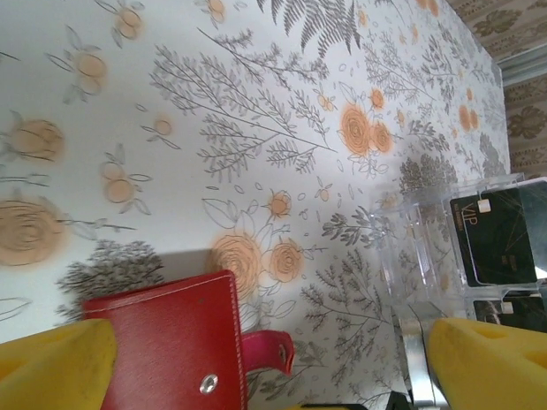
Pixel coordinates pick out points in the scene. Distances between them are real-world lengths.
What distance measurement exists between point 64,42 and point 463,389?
0.201 m

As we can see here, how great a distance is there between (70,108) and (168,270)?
9.0 cm

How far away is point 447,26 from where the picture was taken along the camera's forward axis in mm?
490

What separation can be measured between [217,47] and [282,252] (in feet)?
0.452

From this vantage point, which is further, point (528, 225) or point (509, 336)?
point (528, 225)

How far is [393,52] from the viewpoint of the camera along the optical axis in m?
0.371

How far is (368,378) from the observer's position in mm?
278

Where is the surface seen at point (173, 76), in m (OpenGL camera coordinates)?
(-0.056, 0.072, -0.193)

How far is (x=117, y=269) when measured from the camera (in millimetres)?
162

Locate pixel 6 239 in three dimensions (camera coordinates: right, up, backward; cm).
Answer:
(-10.6, -1.3, -13.7)

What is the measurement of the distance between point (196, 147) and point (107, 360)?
0.133 m

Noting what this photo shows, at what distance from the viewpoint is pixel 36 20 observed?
5.98 inches

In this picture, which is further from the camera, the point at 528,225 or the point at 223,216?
the point at 528,225

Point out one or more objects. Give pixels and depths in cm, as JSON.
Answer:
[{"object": "holder", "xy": [170, 346], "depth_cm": 15.3}]

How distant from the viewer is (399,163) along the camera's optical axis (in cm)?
35.1

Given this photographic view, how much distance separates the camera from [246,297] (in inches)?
8.22

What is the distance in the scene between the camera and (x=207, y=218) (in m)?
0.197
